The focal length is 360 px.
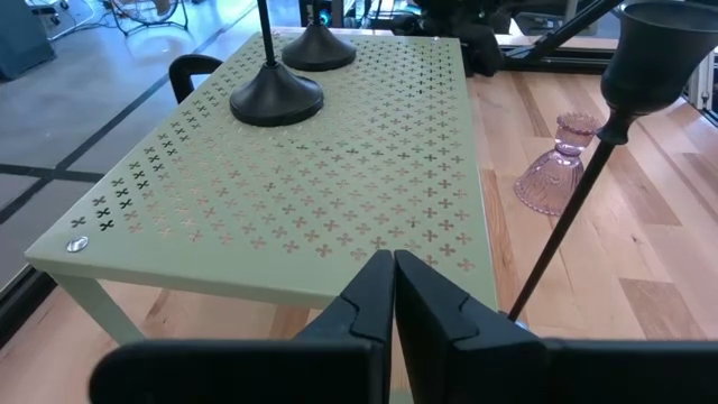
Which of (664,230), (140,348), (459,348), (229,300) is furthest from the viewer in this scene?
(664,230)

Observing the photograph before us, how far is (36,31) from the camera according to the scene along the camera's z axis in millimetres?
3212

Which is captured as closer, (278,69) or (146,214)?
(146,214)

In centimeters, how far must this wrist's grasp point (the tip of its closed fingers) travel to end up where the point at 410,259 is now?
1.3

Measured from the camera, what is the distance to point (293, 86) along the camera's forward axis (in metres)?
0.257

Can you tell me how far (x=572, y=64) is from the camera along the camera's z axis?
2.247 feet

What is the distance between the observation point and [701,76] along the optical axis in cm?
58.3

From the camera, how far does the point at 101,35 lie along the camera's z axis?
380.7cm

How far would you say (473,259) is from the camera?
0.561ft

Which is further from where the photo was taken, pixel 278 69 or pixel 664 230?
pixel 664 230

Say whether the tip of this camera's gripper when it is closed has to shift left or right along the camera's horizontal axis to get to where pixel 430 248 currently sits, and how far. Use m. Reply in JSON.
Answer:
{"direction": "right", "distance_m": 0.023}

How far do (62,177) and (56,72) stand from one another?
71.85 inches

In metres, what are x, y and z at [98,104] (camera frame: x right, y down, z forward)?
(-1.936, -0.743, 2.641)

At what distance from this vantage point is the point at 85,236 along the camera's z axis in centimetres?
18.2

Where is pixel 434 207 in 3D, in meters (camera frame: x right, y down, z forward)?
(0.040, 0.001, 0.199)

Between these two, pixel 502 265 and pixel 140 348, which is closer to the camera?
pixel 140 348

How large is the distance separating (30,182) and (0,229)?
382 millimetres

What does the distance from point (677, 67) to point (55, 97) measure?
3.690 m

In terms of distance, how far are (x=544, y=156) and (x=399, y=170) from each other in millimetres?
259

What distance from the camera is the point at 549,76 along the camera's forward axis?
0.688 metres

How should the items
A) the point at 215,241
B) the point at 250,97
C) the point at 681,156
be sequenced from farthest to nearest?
1. the point at 681,156
2. the point at 250,97
3. the point at 215,241

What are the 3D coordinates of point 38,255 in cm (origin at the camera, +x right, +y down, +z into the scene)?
(-15.6, 2.4, 17.4)

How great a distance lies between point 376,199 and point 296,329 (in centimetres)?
15.8

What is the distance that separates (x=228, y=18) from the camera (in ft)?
13.078

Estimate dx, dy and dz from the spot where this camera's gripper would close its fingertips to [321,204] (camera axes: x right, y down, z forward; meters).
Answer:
(-0.032, -0.020, 0.090)

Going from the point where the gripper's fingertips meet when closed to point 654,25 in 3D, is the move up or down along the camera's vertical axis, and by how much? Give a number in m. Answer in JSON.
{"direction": "up", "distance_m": 0.074}

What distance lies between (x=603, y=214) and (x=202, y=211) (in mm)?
406
